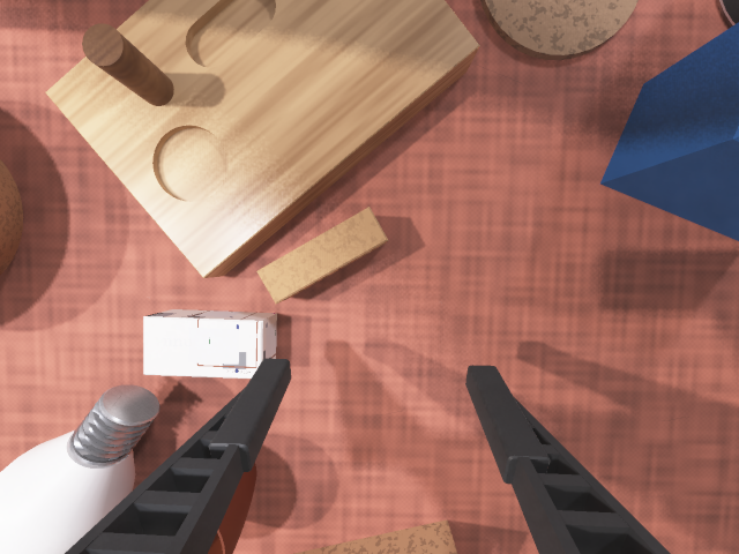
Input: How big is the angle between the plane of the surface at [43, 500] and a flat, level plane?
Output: 29 deg
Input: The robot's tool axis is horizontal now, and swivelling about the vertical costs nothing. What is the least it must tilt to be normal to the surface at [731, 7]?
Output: 2 deg
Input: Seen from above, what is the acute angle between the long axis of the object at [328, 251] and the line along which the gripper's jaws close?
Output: 31 deg
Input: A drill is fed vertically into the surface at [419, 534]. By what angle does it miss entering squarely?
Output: 90 deg
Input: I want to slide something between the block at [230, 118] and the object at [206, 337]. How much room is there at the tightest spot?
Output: 0.019 meters
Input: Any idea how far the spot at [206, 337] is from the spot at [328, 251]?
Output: 0.073 meters
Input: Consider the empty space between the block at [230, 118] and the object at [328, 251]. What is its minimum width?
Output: 0.015 meters
